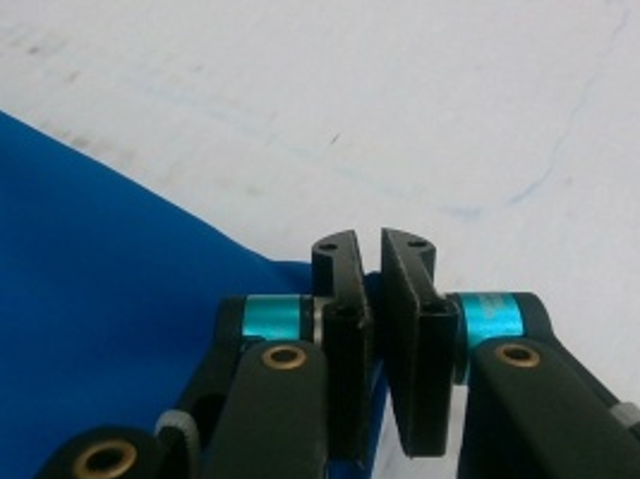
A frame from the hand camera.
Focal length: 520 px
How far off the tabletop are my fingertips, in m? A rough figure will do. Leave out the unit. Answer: 0.04
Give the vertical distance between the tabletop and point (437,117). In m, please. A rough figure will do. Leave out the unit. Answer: 0.00
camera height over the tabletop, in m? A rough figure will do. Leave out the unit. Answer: 0.14
